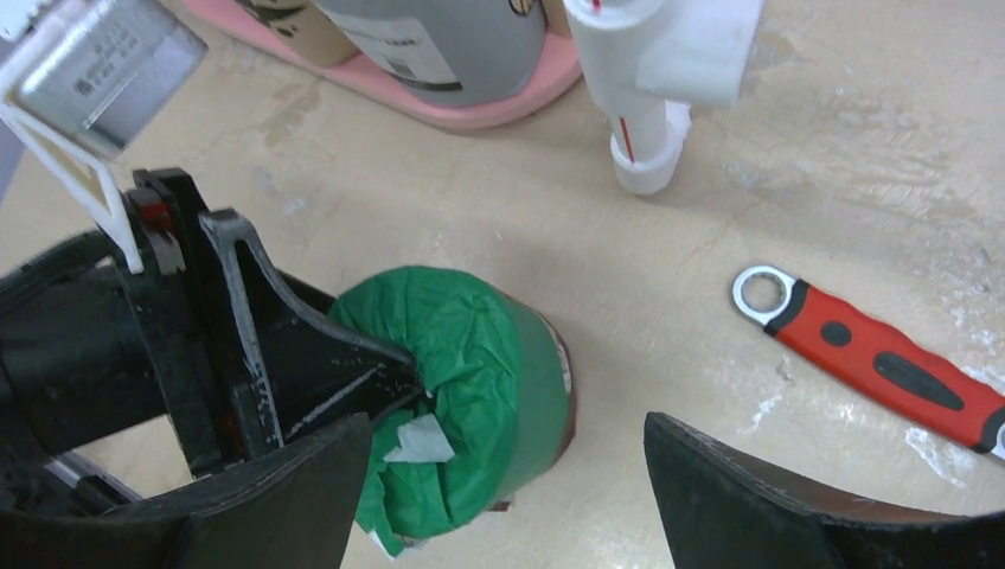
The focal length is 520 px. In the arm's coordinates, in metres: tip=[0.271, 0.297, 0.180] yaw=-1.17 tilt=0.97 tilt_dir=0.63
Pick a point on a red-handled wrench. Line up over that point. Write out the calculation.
Red-handled wrench: pixel (871, 363)
Spot straight below the gripper: (592, 405)
Offset right in the picture ≈ 0.142 m
Offset up in the picture ≈ 0.020 m
Picture right, in the arm's axes = (cos(yaw), sin(yaw)) = (cos(-1.17), sin(-1.17)) = (0.390, -0.921)
Picture up, in the arm's axes = (-sin(yaw), cos(yaw)) = (0.921, 0.390)
Move = offset right · picture right + offset up · picture up = 0.142 · (0.390, -0.921) + 0.020 · (0.921, 0.390) = (0.074, -0.123) m
Goal = tip + move = (0.271, 0.297) + (0.074, -0.123) = (0.345, 0.174) m
Length of the move = √(0.074² + (-0.123)²) = 0.144 m
Already lined up (within 0.02 m)? 0.144 ≥ 0.02, so no
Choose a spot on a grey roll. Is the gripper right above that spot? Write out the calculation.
Grey roll: pixel (415, 37)
Spot straight below the gripper: (592, 405)
Offset right in the picture ≈ -0.064 m
Offset up in the picture ≈ 0.178 m
Picture right, in the arm's axes = (cos(yaw), sin(yaw)) = (cos(-1.17), sin(-1.17)) = (0.390, -0.921)
Picture up, in the arm's axes = (-sin(yaw), cos(yaw)) = (0.921, 0.390)
Move = offset right · picture right + offset up · picture up = -0.064 · (0.390, -0.921) + 0.178 · (0.921, 0.390) = (0.139, 0.128) m
Goal = tip + move = (0.271, 0.297) + (0.139, 0.128) = (0.410, 0.425) m
Length of the move = √(0.139² + 0.128²) = 0.189 m
Lined up (within 0.02 m)? 0.189 ≥ 0.02, so no
